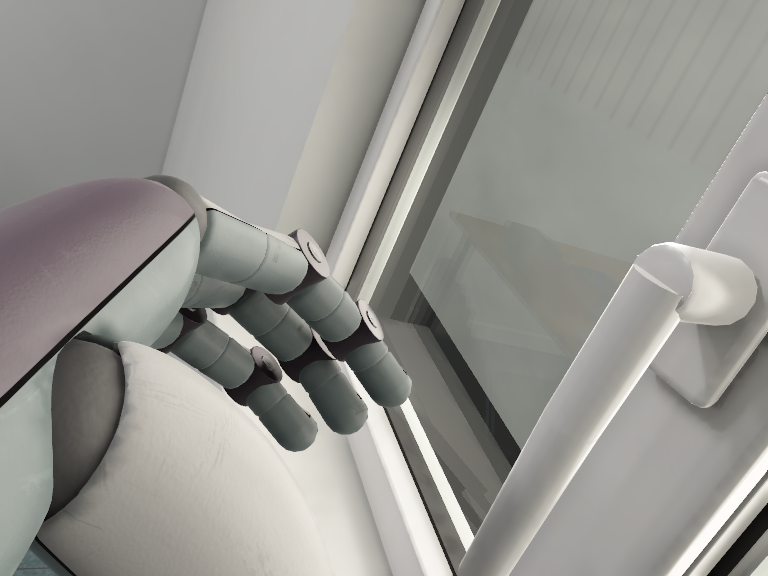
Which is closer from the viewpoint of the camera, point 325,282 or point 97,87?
point 325,282

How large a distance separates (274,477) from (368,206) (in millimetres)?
836

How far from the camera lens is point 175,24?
8.299 feet

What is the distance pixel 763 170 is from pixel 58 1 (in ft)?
8.93

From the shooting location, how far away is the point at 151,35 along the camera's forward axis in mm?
2526

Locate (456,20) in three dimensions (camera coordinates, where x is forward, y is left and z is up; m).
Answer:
(0.819, -0.089, 0.329)

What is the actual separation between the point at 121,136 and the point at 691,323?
2800 mm

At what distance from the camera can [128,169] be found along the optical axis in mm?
2755

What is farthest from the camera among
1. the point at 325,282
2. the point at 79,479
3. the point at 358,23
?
the point at 358,23

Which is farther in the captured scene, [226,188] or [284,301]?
[226,188]

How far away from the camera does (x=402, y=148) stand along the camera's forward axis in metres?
0.89

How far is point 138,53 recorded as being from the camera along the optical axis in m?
2.54

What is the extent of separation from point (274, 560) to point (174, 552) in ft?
0.04

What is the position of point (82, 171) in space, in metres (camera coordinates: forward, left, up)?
(2.708, 1.225, 0.473)

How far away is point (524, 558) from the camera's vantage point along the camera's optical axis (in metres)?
0.26

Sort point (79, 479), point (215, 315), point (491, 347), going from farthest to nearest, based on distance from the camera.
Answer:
point (491, 347)
point (215, 315)
point (79, 479)

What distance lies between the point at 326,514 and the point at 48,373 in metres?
0.64

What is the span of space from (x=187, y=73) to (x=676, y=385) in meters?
2.72

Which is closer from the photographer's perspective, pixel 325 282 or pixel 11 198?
pixel 325 282

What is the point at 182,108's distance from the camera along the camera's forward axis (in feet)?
8.35

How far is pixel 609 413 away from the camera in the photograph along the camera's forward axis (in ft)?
0.61

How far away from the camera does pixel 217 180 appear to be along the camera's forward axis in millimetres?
1481

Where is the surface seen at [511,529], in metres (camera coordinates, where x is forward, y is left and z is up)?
(0.207, -0.040, -0.075)
